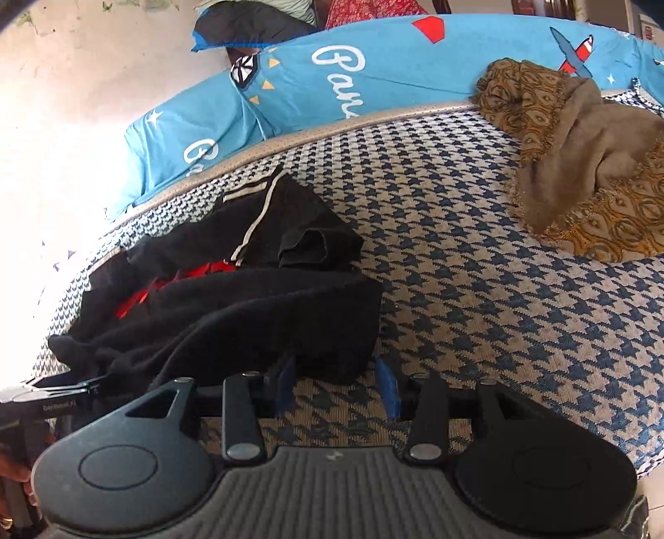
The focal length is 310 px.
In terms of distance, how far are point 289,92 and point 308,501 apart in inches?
21.16

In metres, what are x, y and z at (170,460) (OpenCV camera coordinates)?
(-0.033, 0.035, 0.049)

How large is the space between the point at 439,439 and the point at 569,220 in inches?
9.21

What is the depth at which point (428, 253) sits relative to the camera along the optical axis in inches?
9.93

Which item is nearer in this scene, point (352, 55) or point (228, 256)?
point (228, 256)

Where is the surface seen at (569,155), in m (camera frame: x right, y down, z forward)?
(0.263, -0.148, 0.246)

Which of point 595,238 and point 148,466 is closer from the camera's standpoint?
point 148,466

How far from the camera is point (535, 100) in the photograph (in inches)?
10.56

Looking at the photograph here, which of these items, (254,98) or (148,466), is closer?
(148,466)

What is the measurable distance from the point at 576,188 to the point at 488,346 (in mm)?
192

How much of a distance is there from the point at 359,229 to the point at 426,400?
0.236 metres

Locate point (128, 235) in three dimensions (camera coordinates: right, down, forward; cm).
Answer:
(-38.2, -9.8, 47.8)

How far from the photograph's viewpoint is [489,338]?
0.606 feet

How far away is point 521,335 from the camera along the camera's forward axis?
0.583 ft

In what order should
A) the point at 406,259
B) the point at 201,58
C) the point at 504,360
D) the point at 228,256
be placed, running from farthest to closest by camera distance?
the point at 201,58 > the point at 228,256 > the point at 406,259 > the point at 504,360

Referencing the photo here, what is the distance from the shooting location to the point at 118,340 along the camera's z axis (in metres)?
0.293

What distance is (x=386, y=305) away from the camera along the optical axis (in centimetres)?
23.1

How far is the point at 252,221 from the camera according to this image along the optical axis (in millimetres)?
348

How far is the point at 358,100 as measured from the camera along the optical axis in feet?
1.448

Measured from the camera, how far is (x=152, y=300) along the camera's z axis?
318mm

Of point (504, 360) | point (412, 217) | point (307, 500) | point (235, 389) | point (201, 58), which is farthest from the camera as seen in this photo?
point (201, 58)

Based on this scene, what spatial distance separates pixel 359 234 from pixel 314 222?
0.049m

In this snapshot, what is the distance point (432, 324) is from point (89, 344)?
1.281ft
